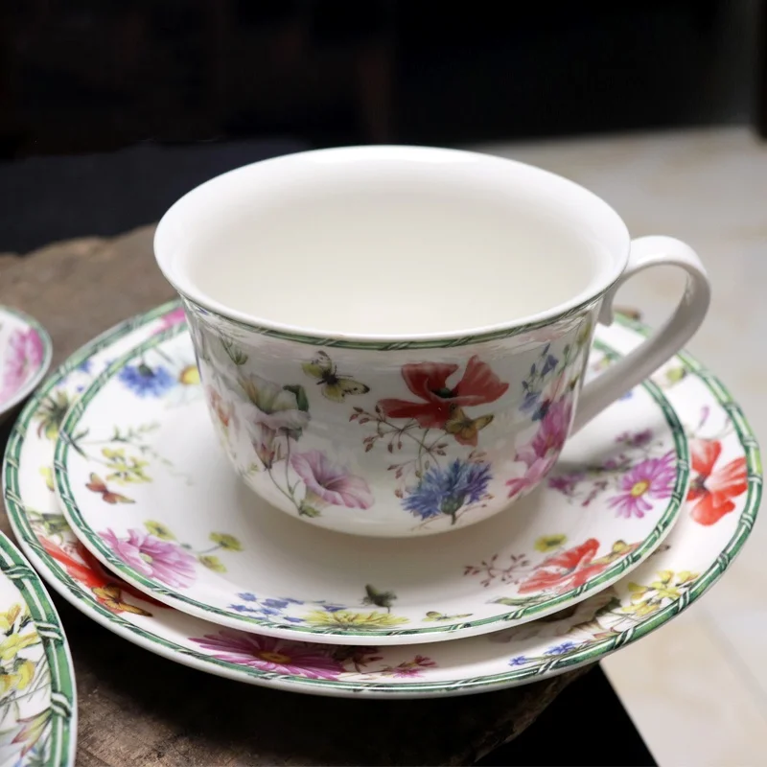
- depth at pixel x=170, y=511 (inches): 14
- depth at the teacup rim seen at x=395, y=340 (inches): 11
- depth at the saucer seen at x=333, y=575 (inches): 13
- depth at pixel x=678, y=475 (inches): 14
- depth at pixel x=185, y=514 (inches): 14
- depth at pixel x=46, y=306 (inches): 18
